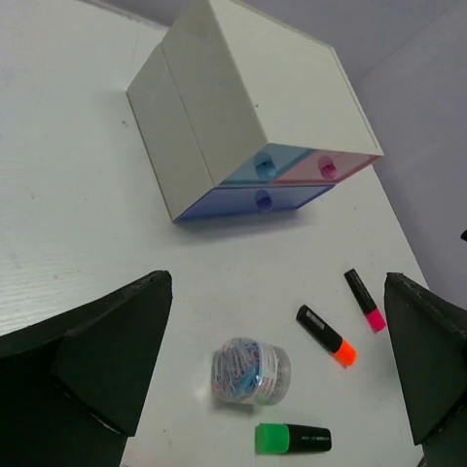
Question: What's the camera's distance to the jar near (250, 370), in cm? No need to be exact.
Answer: Depth: 35 cm.

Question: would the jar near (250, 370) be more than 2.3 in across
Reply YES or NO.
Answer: YES.

